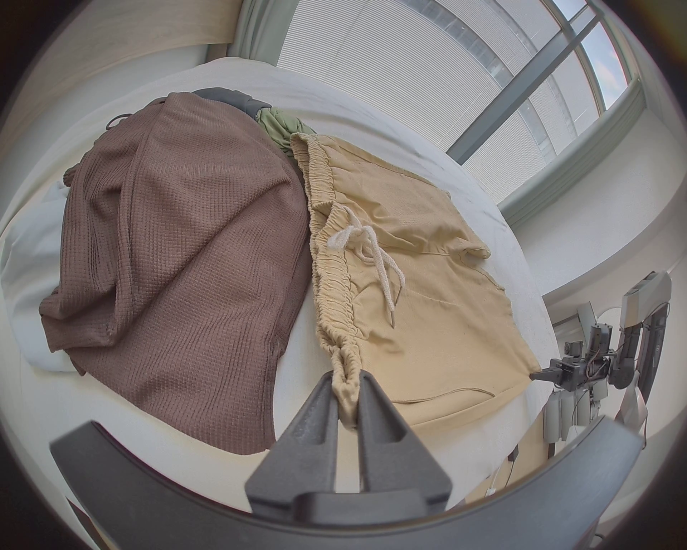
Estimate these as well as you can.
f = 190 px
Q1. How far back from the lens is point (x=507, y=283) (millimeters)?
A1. about 428 millimeters

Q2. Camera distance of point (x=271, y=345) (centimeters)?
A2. about 11.7 centimeters

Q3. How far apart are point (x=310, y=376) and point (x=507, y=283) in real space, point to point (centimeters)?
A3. about 58.5 centimeters

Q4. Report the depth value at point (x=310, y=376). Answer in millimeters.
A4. about 134 millimeters

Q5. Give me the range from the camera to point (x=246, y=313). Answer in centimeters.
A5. about 11.7 centimeters

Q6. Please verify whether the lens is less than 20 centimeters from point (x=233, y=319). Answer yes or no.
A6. yes

